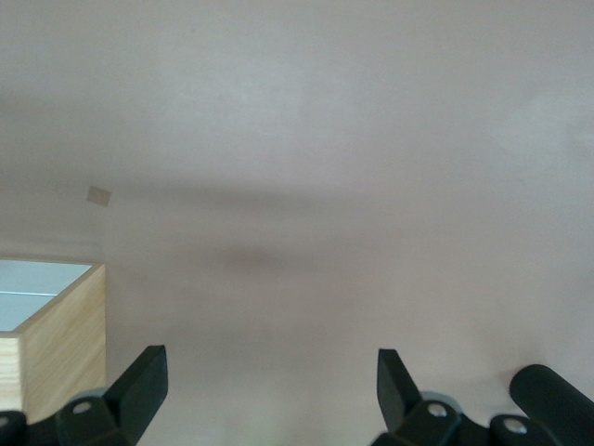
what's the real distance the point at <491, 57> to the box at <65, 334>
690 mm.
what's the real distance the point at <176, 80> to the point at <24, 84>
193 mm.
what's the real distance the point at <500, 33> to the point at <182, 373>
724 mm.
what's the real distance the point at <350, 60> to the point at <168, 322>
482 mm.
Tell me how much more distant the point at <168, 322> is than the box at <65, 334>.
143 mm.
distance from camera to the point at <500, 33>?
524 mm.
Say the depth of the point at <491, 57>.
530 mm.
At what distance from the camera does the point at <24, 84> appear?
463 mm.
